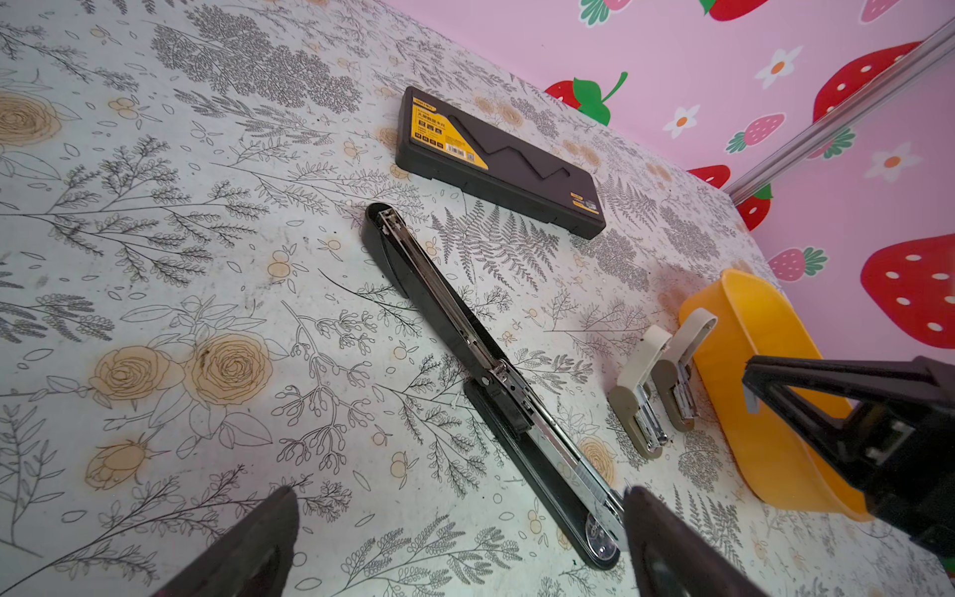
- If the goal is clearance from the black case at pixel (x=528, y=181), is the correct sideways move for the gripper right or left? Format: JSON
- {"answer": "left"}
- How should the gripper move laterally to line up with the yellow label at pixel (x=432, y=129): to the right or to the left? Format: JSON
- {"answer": "left"}
- If the gripper travels 20 cm the way it's pointing, do its fingertips stop short of the point level with the black case at pixel (x=528, y=181)? Format: JSON
- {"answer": true}
